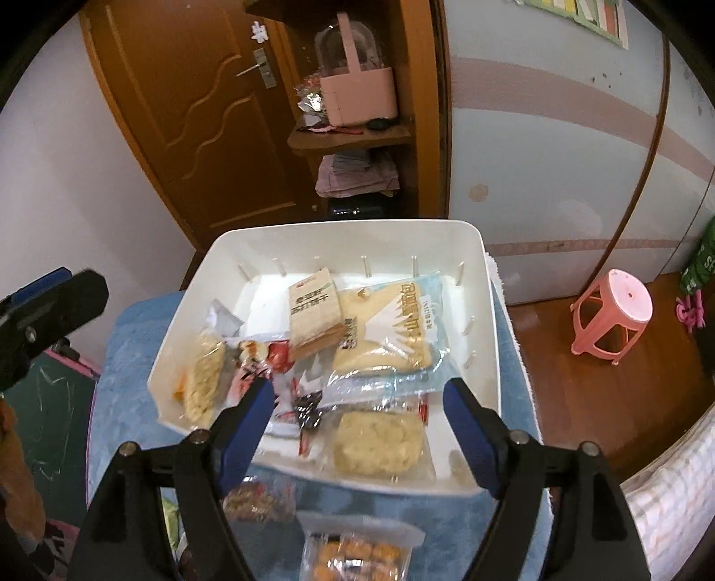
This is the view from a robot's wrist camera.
At which pixel can you see a pale bread bag, and how far away, in inches?
=> 393,322, 10.2 inches
